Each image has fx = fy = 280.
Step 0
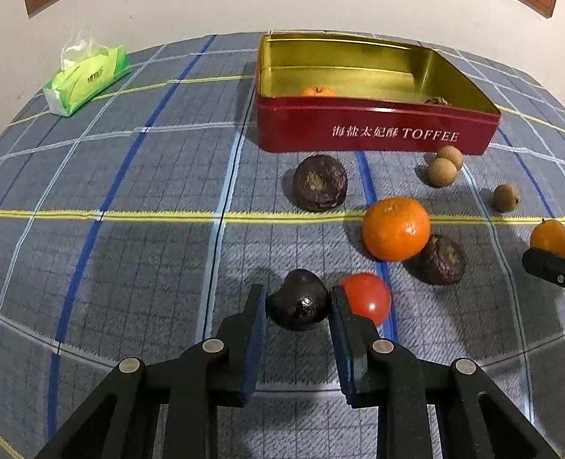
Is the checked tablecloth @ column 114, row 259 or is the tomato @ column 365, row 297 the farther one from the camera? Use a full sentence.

In terms of distance to the camera, between the checked tablecloth @ column 114, row 259 and the tomato @ column 365, row 297 the larger belongs to the checked tablecloth.

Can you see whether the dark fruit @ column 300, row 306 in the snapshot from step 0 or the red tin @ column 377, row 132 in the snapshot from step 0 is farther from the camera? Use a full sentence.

Of the dark fruit @ column 300, row 306 in the snapshot from step 0 and the red tin @ column 377, row 132 in the snapshot from step 0, the camera is farther from the red tin.

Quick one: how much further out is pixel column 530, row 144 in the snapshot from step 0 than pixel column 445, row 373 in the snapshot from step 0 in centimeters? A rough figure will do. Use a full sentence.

Measured from the camera, pixel column 530, row 144 in the snapshot from step 0 sits behind pixel column 445, row 373 in the snapshot from step 0 by 19 centimetres.

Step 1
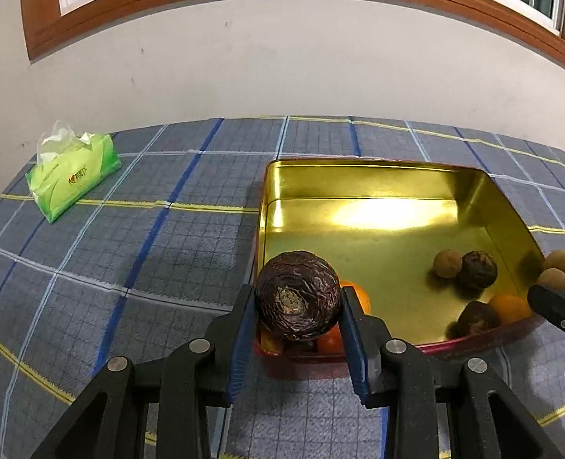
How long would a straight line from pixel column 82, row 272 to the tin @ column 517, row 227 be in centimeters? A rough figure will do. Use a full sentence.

The distance from pixel column 82, row 272 to the tin @ column 517, row 227 is 43 centimetres.

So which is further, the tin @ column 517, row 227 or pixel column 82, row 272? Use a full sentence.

Comparing the tin @ column 517, row 227 with pixel column 82, row 272, the object at greater depth is pixel column 82, row 272.

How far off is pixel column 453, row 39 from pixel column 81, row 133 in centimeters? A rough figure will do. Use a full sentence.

Measured point to point, pixel column 81, row 133 and pixel column 453, row 39 are 93 centimetres apart.

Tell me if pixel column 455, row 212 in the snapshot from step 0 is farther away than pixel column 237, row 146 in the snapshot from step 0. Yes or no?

no

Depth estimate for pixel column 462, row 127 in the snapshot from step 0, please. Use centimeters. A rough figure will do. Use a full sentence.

Along the camera's viewing axis, pixel column 462, row 127 in the snapshot from step 0 is 20 centimetres out.

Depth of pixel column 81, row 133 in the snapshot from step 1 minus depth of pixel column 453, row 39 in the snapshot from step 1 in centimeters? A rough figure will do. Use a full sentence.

Subtracting the depth of pixel column 453, row 39 in the snapshot from step 1 from that of pixel column 81, row 133 in the snapshot from step 1 gives 18 centimetres.

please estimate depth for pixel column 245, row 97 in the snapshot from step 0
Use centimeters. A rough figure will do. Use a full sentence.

From the lens, pixel column 245, row 97 in the snapshot from step 0 is about 28 centimetres away.

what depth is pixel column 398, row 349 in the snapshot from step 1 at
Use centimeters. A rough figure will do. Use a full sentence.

Looking through the camera, pixel column 398, row 349 in the snapshot from step 1 is about 7 centimetres away.

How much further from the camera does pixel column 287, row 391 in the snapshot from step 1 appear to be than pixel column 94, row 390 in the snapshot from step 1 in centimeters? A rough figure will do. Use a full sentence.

Taking pixel column 94, row 390 in the snapshot from step 1 as the reference, pixel column 287, row 391 in the snapshot from step 1 is farther away by 11 centimetres.

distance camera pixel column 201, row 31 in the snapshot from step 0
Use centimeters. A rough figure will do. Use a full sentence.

The distance between the lens and pixel column 201, row 31 in the snapshot from step 0 is 53 centimetres.

